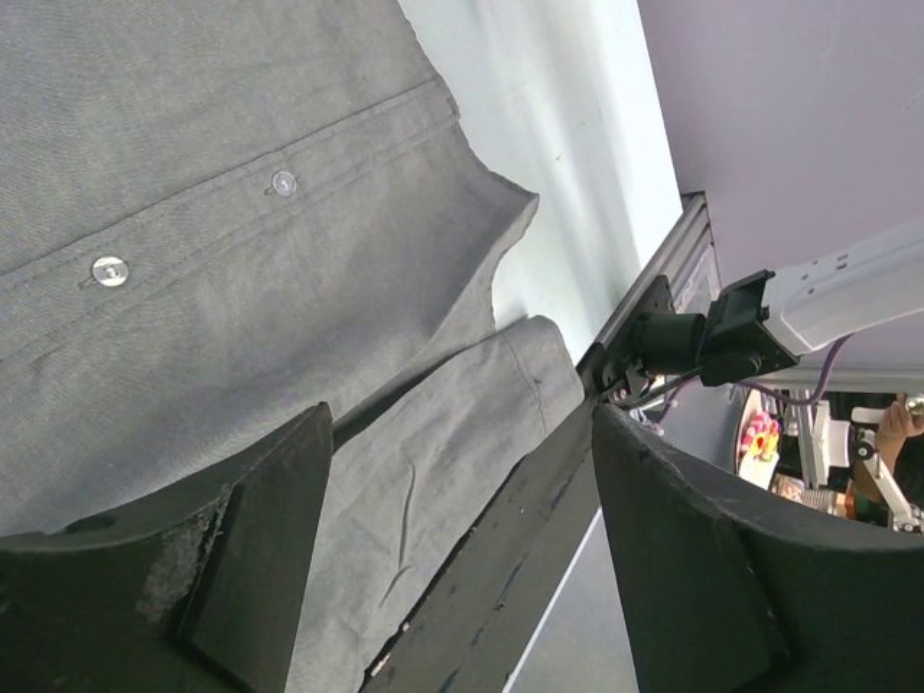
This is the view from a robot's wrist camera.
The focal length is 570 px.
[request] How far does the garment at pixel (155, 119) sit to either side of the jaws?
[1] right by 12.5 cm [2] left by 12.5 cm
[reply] 2
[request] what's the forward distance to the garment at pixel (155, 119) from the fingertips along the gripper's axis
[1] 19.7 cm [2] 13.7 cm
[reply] 2
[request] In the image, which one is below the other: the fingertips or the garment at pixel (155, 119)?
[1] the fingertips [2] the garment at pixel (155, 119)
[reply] 1
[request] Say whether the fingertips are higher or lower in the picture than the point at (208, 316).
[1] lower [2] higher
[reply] 1
